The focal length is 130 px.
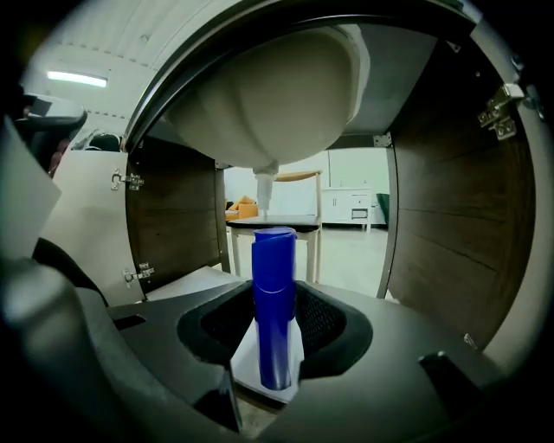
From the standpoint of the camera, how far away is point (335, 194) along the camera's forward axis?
2125 mm

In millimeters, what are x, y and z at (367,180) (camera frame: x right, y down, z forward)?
(1872, -824, 2338)

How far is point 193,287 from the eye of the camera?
369 millimetres

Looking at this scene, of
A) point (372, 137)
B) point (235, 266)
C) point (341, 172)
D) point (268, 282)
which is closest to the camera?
point (268, 282)

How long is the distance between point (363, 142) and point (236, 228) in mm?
585

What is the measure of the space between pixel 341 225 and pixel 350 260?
65.17 inches

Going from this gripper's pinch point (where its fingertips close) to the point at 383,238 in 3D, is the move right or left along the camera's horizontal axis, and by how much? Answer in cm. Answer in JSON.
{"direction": "right", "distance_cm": 152.3}

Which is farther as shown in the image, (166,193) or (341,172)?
(341,172)

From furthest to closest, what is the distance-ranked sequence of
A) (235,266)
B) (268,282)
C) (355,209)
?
1. (355,209)
2. (235,266)
3. (268,282)

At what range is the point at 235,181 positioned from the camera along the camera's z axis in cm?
367.3

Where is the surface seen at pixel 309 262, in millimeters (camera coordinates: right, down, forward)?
(113, 152, 442)

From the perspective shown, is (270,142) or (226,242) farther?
(226,242)

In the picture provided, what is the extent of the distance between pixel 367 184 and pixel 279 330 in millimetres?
3045

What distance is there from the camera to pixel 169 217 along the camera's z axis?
388 millimetres

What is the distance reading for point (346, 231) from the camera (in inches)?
83.44

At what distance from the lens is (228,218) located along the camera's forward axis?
303.1cm

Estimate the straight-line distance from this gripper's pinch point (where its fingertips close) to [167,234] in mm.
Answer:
472

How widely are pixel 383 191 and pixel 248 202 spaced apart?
3.028 meters

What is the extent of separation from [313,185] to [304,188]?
22.2 centimetres

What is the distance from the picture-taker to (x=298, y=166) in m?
2.866

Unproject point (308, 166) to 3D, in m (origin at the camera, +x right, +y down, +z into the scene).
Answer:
(0.699, -1.204, 2.770)

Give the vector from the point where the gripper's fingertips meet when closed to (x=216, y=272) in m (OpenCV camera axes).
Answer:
(-0.241, 0.161, 0.377)

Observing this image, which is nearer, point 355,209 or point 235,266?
point 235,266

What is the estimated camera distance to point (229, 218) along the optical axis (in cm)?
302.3

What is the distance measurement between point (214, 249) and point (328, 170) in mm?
2745

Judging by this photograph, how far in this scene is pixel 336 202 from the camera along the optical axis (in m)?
2.140

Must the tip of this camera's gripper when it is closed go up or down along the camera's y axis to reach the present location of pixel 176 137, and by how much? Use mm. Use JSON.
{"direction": "up", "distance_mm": 339}
